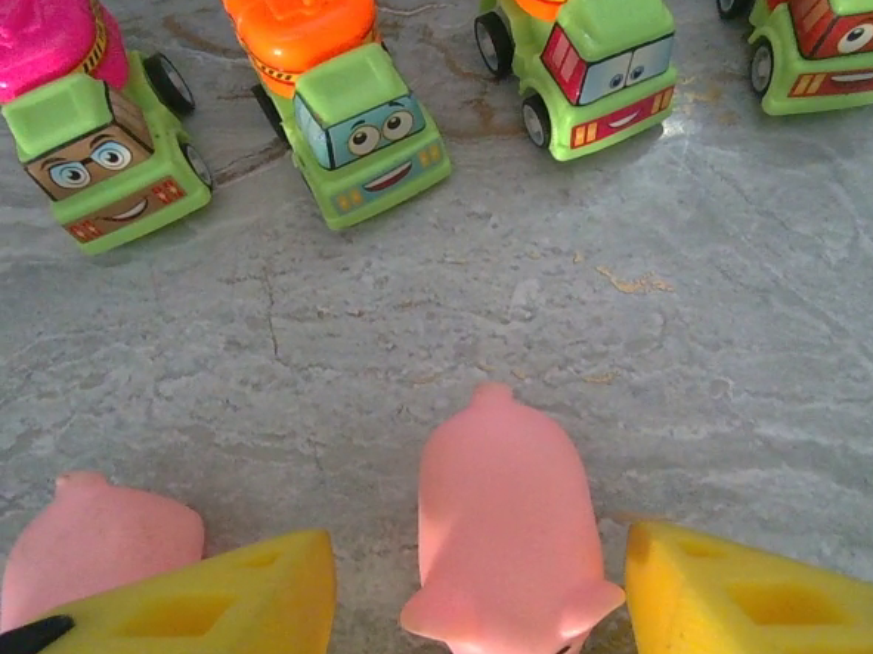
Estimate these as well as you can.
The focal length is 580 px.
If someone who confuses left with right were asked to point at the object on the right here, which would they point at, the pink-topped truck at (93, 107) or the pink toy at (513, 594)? the pink-topped truck
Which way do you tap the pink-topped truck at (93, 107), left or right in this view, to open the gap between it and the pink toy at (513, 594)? left
